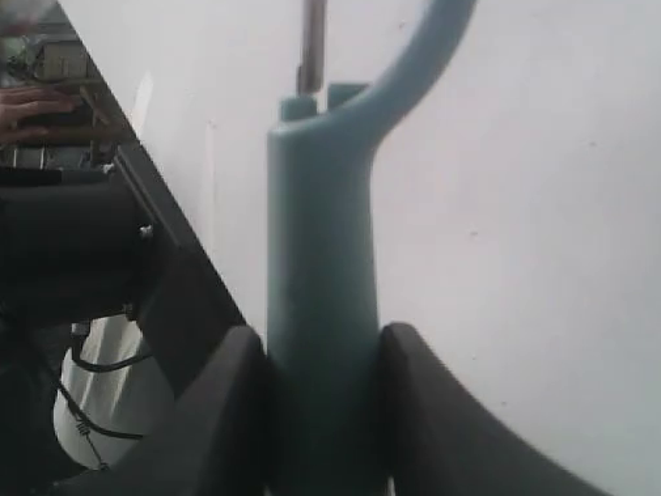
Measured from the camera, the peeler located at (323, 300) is 10.4 cm away.
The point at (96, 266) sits 41.4 cm from the camera.
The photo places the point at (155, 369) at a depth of 48.1 cm.
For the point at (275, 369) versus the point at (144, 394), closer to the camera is the point at (275, 369).
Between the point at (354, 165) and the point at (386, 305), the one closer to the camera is the point at (354, 165).
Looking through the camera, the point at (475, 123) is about 21.9 cm away.
